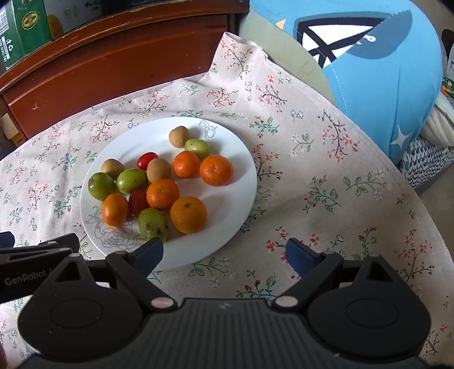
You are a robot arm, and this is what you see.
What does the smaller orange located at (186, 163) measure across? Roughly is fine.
29 mm
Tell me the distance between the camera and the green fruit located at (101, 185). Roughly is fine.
195 mm
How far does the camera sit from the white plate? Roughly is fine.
209 mm
